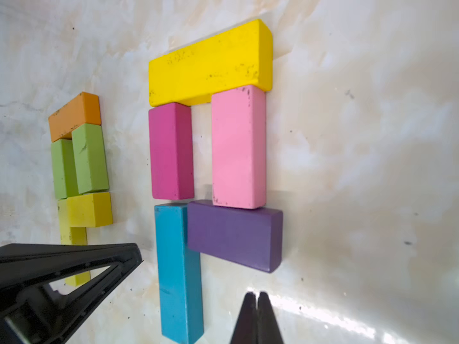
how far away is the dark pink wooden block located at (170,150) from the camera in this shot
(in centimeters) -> It's 14.5 centimeters away.
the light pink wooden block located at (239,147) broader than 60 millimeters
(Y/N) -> N.
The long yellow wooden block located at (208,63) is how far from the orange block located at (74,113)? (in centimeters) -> It comes to 17.8 centimeters.
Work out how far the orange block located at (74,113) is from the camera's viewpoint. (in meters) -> Close to 0.214 meters.
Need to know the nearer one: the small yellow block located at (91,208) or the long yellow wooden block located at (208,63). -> It looks like the long yellow wooden block is nearer.
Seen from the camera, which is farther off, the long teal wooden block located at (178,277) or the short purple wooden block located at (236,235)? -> The long teal wooden block.
